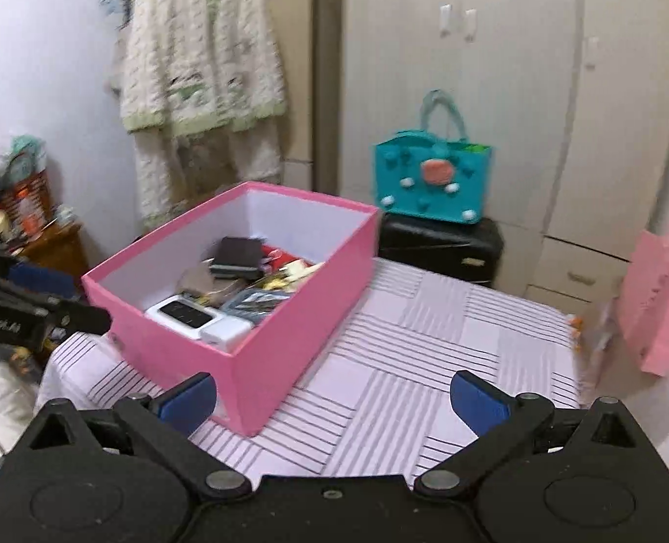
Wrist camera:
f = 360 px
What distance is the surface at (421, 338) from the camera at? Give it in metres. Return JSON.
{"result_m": 0.412}
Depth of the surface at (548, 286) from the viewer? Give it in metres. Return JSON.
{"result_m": 1.057}
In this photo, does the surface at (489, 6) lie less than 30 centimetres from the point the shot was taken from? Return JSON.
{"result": false}
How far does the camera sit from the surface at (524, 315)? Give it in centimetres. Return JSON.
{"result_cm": 44.9}
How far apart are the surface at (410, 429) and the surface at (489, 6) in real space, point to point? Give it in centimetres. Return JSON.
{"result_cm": 102.6}
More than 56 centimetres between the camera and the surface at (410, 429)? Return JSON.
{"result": false}
